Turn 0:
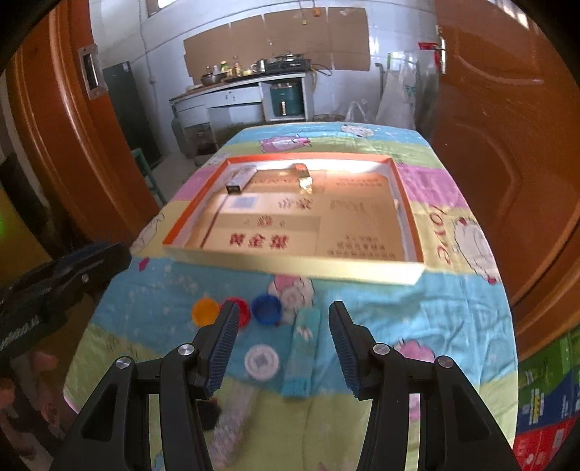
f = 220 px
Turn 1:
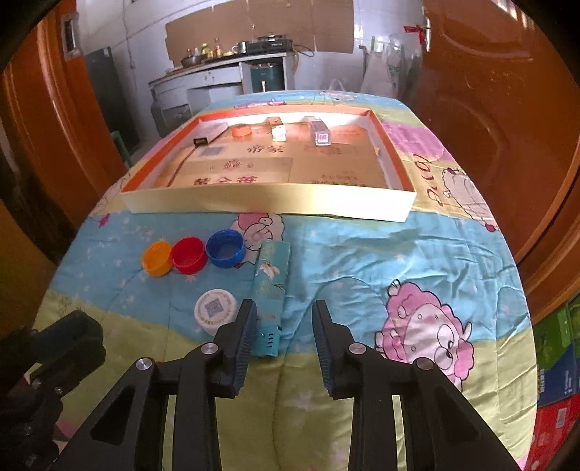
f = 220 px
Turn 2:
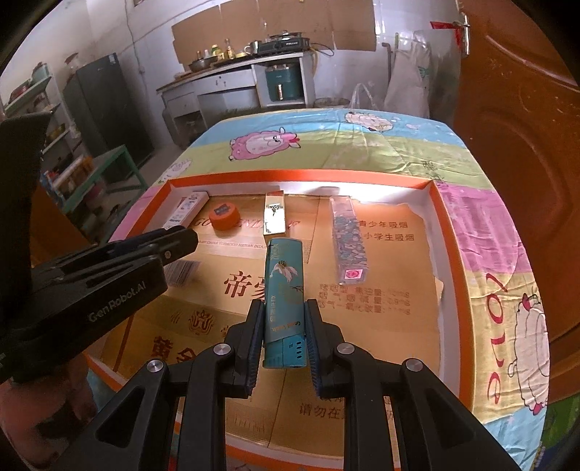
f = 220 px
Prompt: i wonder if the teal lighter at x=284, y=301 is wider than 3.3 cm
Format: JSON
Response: {"value": false}

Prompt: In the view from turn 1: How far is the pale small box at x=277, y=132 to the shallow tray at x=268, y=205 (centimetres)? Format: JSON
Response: {"value_cm": 15.1}

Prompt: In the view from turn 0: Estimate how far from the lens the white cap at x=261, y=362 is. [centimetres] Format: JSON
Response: {"value_cm": 16.7}

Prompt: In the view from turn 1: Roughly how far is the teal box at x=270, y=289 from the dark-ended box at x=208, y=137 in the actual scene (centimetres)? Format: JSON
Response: {"value_cm": 26.8}

